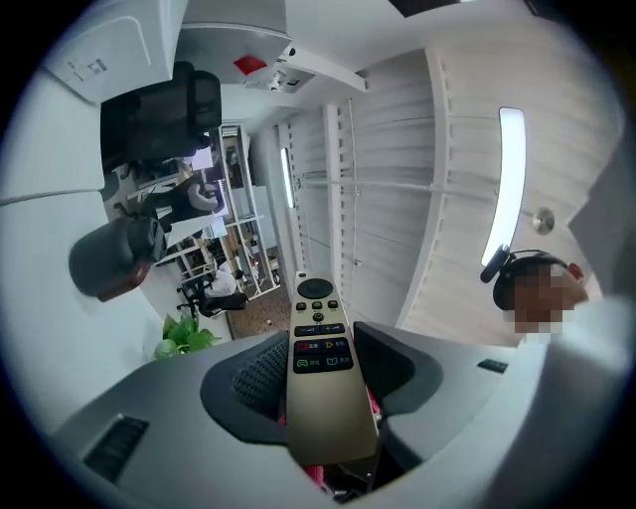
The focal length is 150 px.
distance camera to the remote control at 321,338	0.1 m.
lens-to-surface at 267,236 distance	4.7 m.
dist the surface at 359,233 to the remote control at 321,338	2.4 m.
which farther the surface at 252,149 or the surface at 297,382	The surface at 252,149.
